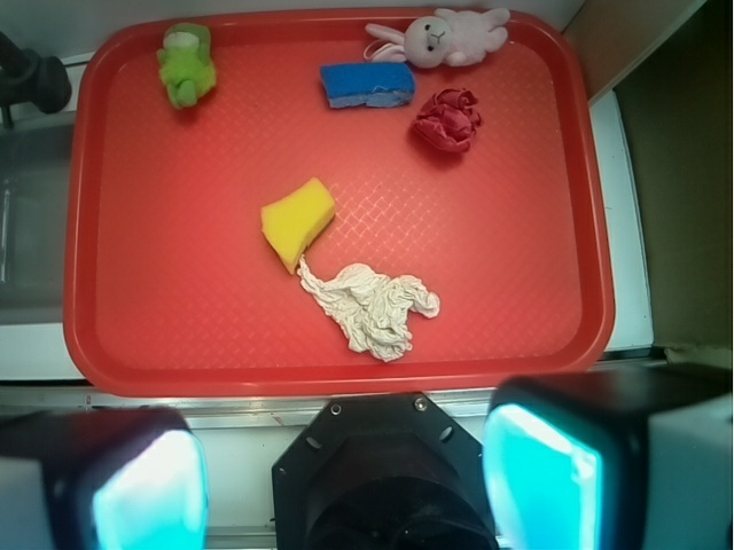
What's the spatial distance between point <609, 186> and point <560, 366>, in inches? Leave out the unit. Answer: 6.3
How far into the scene is point <556, 159>, counting from the camera, in inches? Leave out the unit. Answer: 11.9
Work out how far point <609, 186> is from the camera's viewpoint. In inches, please. Leave out the unit. Answer: 12.0
How far is point <560, 366> from me, looking through this camera, in inches? Leave out the unit. Answer: 10.9
Quick one: depth of point <525, 37>, in inches? Leave out the unit. Answer: 11.8
Depth of point <535, 339> from the viewer, in inches? Leave out the unit. Answer: 11.4
Point <55, 370> — depth, in inches? Leave out the unit. Answer: 11.6
